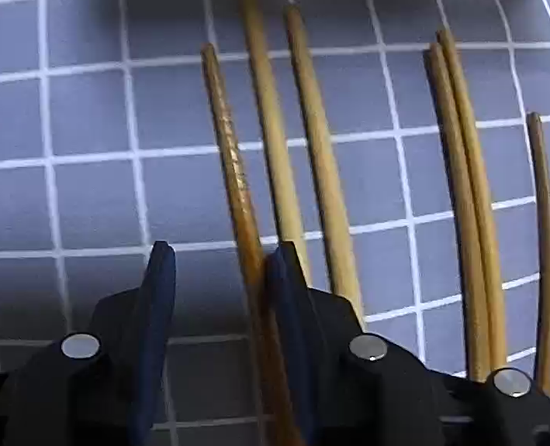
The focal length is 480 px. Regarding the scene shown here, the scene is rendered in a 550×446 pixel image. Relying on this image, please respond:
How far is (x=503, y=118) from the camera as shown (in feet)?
0.491

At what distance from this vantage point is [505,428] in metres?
0.065

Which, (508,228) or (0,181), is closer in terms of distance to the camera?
(0,181)

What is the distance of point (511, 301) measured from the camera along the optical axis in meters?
0.151

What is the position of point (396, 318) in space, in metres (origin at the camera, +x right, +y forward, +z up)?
(0.038, 0.144, -0.030)

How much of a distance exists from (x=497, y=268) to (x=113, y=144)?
0.418 ft

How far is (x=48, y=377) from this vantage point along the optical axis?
0.071m

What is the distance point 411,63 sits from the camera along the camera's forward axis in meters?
0.144

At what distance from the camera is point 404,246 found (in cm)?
14.4

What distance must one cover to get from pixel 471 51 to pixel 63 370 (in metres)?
0.152

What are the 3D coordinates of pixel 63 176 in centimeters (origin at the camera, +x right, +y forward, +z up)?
(-6.1, 12.9, 1.2)

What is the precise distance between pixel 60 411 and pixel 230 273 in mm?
76

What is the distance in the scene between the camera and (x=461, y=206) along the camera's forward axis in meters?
0.145

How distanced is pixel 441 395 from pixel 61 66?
13.2 cm

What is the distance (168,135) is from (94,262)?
0.043 m

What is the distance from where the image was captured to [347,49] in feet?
0.462

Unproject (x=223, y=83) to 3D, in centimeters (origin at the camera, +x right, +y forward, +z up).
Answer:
(-1.5, 13.5, 4.1)

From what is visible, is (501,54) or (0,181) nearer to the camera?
(0,181)

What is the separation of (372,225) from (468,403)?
73 mm

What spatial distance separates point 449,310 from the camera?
0.483 ft
